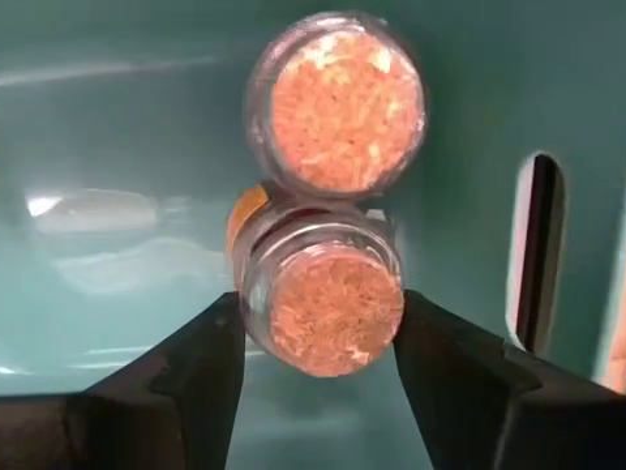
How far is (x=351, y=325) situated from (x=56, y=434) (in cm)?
5.9

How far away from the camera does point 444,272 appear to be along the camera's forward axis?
0.484 ft

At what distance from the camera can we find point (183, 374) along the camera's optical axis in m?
0.062

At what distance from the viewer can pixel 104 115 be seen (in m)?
0.135

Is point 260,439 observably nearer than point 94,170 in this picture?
No

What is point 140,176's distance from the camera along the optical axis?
14.4 centimetres

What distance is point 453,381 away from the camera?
0.077 m

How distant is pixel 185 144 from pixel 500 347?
0.112 metres

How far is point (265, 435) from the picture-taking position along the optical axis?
189mm

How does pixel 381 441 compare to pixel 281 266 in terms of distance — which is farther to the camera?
pixel 381 441

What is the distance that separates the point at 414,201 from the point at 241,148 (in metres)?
0.063

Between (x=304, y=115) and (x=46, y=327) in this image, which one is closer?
(x=304, y=115)

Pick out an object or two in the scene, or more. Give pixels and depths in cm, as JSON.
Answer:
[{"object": "cork-lidded little jar", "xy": [321, 307], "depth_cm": 8.3}]

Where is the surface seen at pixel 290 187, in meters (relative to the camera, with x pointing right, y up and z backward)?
(-0.005, 0.009, -0.082)

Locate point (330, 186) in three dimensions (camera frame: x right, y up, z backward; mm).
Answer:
(3, 9, -80)

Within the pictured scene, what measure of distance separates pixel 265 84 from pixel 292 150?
0.013 m

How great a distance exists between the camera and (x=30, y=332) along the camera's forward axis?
0.524 feet

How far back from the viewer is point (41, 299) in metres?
0.155
